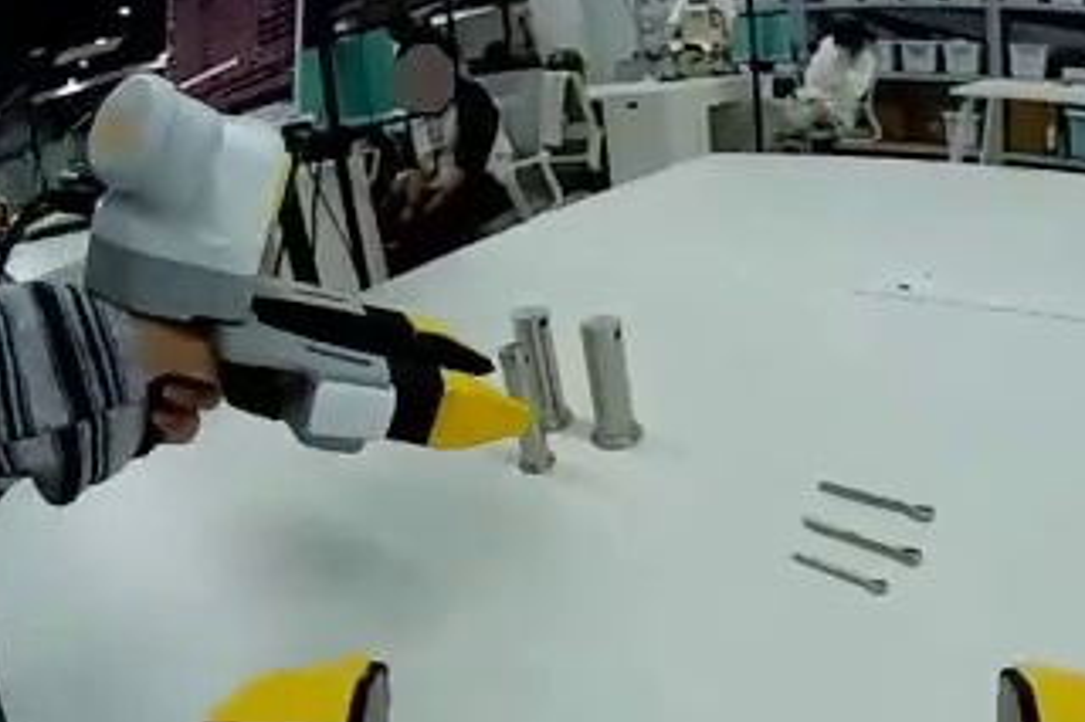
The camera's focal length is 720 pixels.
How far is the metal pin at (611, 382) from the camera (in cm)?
36.3
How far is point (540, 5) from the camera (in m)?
5.969
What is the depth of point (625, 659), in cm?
22.5
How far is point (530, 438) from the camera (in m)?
0.335
